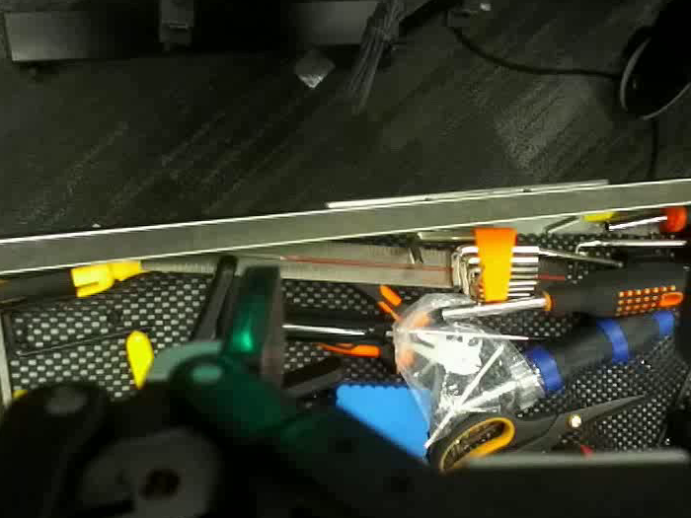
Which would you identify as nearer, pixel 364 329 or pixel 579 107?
pixel 364 329

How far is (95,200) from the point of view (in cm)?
117.4

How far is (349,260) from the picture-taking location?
509 millimetres

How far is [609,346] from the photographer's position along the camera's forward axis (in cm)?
54.7

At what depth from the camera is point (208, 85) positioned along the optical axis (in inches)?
47.66

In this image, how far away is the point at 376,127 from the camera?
127.0cm

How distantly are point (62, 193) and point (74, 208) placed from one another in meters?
0.029

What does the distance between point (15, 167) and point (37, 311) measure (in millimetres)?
766

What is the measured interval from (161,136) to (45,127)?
0.565ft

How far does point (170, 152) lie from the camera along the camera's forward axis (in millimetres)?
1198

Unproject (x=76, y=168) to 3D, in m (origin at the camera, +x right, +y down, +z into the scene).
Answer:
(-0.422, -0.143, 1.168)

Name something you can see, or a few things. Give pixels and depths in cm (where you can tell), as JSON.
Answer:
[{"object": "clear plastic bag", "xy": [474, 361]}, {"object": "orange clip", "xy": [497, 263], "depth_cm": 52.0}, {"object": "open topmost drawer", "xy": [385, 221]}, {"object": "blue block", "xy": [385, 414]}]

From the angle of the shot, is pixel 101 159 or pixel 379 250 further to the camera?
pixel 101 159

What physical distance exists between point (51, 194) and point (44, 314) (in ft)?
2.459

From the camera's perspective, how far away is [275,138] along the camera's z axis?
123.4cm

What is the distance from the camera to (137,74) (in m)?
1.187

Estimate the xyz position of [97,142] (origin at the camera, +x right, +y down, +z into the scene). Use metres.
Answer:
(-0.392, -0.184, 1.174)
